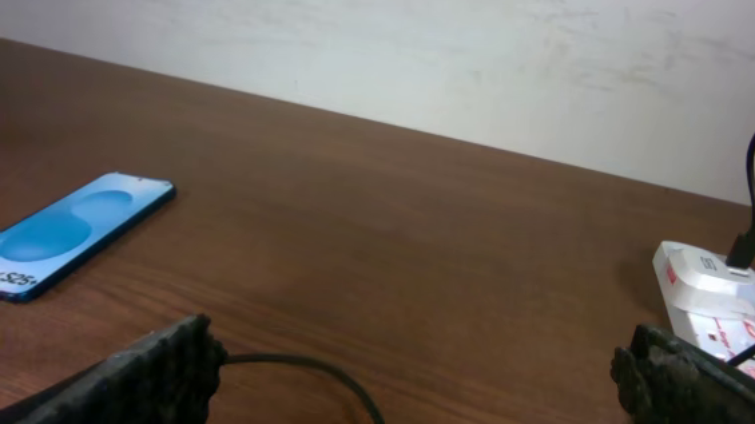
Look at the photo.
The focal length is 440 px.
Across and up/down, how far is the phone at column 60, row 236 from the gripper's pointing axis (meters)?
Move 0.286 meters to the left and 0.107 meters down.

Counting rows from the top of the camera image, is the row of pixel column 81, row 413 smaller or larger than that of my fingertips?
The row number is larger for pixel column 81, row 413.

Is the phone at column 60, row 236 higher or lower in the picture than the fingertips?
The phone at column 60, row 236 is higher in the picture.

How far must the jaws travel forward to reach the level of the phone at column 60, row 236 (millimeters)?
Approx. 215 millimeters.

